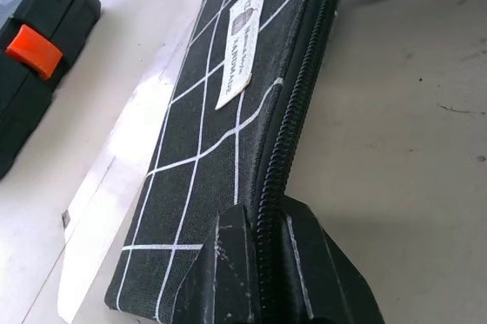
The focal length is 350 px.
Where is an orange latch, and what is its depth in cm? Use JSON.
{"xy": [35, 51], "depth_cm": 28.3}
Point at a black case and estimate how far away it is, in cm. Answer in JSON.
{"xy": [3, 82], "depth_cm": 26.8}
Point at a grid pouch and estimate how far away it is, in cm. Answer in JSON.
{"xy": [211, 152], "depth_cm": 14.3}
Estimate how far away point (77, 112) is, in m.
0.278
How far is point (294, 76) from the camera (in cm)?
8.8
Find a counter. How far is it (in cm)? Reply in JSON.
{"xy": [411, 143], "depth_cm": 12.1}
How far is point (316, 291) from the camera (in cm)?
6.1
